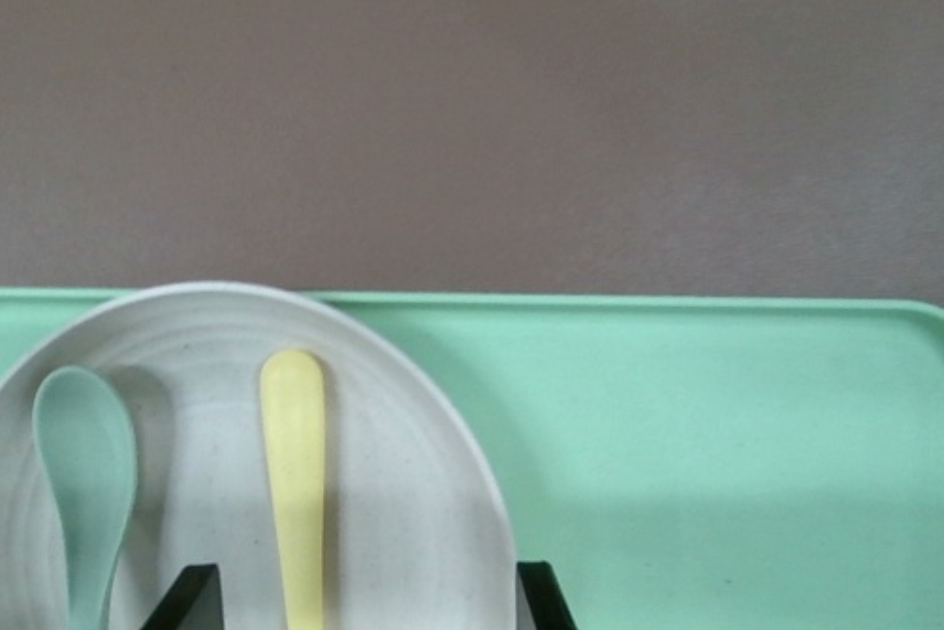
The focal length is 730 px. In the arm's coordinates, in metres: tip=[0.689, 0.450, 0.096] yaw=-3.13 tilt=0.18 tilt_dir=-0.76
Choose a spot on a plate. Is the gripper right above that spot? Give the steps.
Plate: pixel (414, 495)
Where the gripper would land: (416, 504)
Gap right in the image ≈ -0.001 m
Gap up in the image ≈ 0.003 m
Image right, in the arm's axes = (cos(yaw), sin(yaw)) = (cos(-3.13), sin(-3.13)) = (-1.000, -0.012)
Image up, in the arm's axes = (-sin(yaw), cos(yaw)) = (0.012, -1.000)
Move = gap right · image right + gap up · image up = -0.001 · (-1.000, -0.012) + 0.003 · (0.012, -1.000) = (0.001, -0.003) m
Goal = tip + move = (0.689, 0.450) + (0.001, -0.003) = (0.690, 0.447) m
Length of the move = √(0.001² + (-0.003)²) = 0.003 m
Lined up (within 0.02 m)? 0.003 < 0.02, so yes
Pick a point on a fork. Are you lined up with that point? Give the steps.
Fork: pixel (298, 531)
Where the gripper would land: (416, 504)
Gap right in the image ≈ -0.040 m
Gap up in the image ≈ -0.008 m
Image right, in the arm's axes = (cos(yaw), sin(yaw)) = (cos(-3.13), sin(-3.13)) = (-1.000, -0.012)
Image up, in the arm's axes = (-sin(yaw), cos(yaw)) = (0.012, -1.000)
Move = gap right · image right + gap up · image up = -0.040 · (-1.000, -0.012) + (-0.008) · (0.012, -1.000) = (0.040, 0.008) m
Goal = tip + move = (0.689, 0.450) + (0.040, 0.008) = (0.729, 0.458) m
Length of the move = √(0.040² + 0.008²) = 0.041 m
Lined up (within 0.02 m)? 0.041 ≥ 0.02, so no
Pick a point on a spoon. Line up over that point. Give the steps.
Spoon: pixel (87, 484)
Where the gripper would land: (416, 504)
Gap right in the image ≈ -0.112 m
Gap up in the image ≈ 0.008 m
Image right, in the arm's axes = (cos(yaw), sin(yaw)) = (cos(-3.13), sin(-3.13)) = (-1.000, -0.012)
Image up, in the arm's axes = (-sin(yaw), cos(yaw)) = (0.012, -1.000)
Move = gap right · image right + gap up · image up = -0.112 · (-1.000, -0.012) + 0.008 · (0.012, -1.000) = (0.112, -0.007) m
Goal = tip + move = (0.689, 0.450) + (0.112, -0.007) = (0.801, 0.443) m
Length of the move = √(0.112² + (-0.007)²) = 0.112 m
Lined up before the move (within 0.02 m)? 0.112 ≥ 0.02, so no
